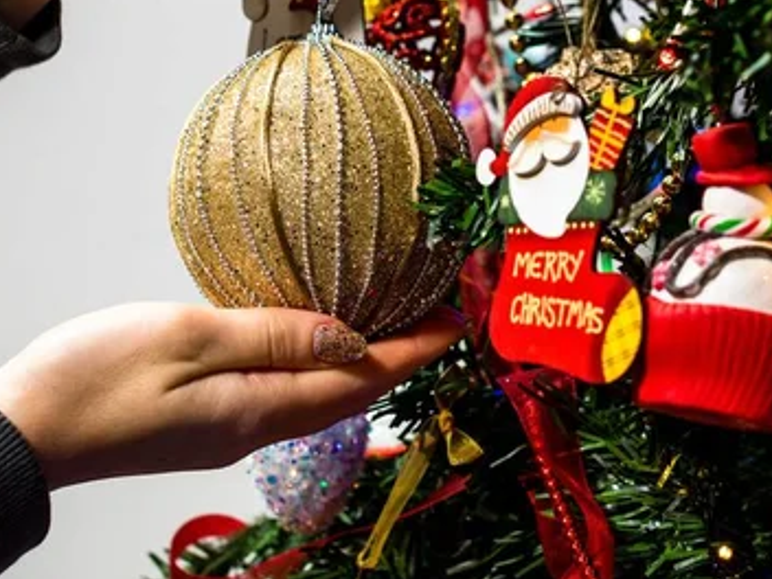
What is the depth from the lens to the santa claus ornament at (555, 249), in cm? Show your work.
Edge pixels: (575, 87), (561, 373)
Physical size across the line of sight: about 10.6 cm
Size in the image = sqrt((575 - 561)^2 + (373 - 87)^2) = 286 px
Focal length: about 1440 px
Distance = focal length * physical size / size in the image = 1440 * 10.6 / 286 = 53.4 cm
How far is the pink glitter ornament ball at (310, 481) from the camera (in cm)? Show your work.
Edge pixels: (251, 474), (369, 432)
Physical size across the line of sight: about 6.8 cm
Size in the image = sqrt((369 - 251)^2 + (474 - 432)^2) = 125 px
Distance = focal length * physical size / size in the image = 1440 * 6.8 / 125 = 78.3 cm
